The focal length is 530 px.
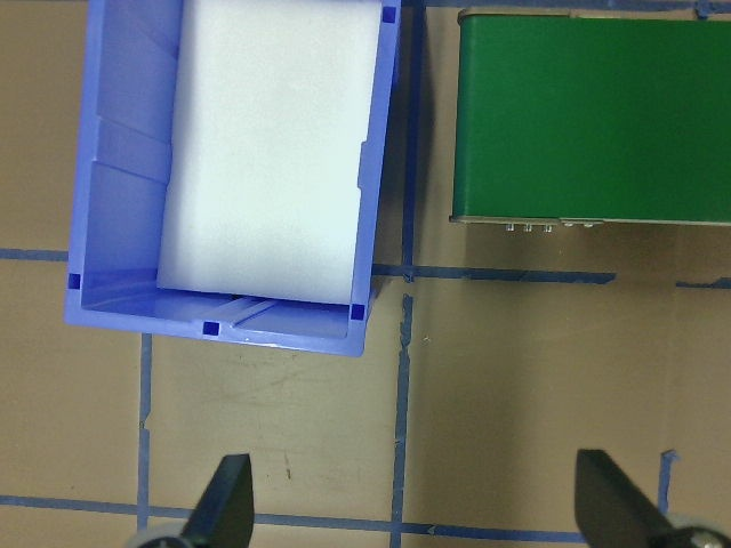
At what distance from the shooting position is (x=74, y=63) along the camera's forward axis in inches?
19.03

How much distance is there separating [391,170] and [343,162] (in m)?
0.053

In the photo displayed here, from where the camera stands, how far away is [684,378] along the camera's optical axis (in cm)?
46.5

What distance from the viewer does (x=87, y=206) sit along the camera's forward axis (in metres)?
0.354

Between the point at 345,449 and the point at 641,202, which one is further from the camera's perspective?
the point at 345,449

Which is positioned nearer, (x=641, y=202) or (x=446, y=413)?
(x=641, y=202)

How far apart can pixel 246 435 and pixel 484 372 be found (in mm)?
227

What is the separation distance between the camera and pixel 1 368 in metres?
0.502

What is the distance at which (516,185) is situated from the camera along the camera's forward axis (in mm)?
395

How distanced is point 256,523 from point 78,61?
459mm

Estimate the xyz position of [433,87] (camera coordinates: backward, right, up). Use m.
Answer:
(-0.465, 0.056, 0.165)

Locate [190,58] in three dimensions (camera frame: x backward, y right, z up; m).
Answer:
(-0.438, -0.149, 0.179)

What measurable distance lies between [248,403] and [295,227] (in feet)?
0.570

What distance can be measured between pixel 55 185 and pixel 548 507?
0.541 meters

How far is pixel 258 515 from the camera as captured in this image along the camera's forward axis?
0.495 m

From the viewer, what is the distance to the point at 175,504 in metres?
0.499

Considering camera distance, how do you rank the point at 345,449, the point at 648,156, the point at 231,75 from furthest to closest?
the point at 345,449, the point at 231,75, the point at 648,156

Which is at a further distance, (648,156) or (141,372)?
(141,372)

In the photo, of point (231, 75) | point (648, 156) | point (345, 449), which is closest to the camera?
point (648, 156)

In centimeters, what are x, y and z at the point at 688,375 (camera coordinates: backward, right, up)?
(-46.5, 28.0, -8.9)

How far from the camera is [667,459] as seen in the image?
470mm

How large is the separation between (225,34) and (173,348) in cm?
28.0

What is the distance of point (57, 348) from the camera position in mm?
498
